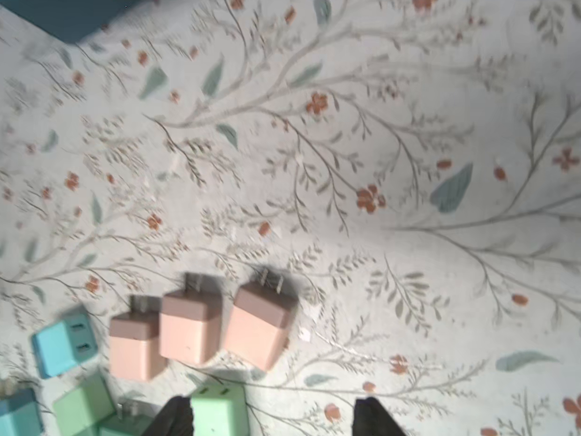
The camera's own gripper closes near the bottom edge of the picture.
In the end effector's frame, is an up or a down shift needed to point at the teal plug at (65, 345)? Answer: Shift down.
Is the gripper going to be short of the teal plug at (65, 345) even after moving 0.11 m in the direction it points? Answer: Yes
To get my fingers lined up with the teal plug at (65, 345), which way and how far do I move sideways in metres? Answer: 0.190 m left or so.
